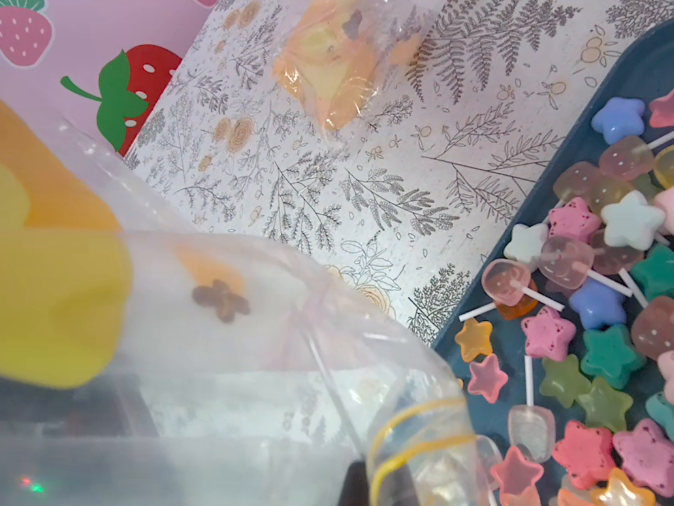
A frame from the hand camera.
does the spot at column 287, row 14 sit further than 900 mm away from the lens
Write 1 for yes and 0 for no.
0
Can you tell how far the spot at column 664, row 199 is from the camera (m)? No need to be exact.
0.17 m.
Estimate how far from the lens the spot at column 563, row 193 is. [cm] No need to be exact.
22 cm.
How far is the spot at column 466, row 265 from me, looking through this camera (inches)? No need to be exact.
10 in.
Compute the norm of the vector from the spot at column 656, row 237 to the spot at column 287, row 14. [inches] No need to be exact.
17 in.
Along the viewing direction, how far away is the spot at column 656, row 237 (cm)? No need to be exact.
18 cm.
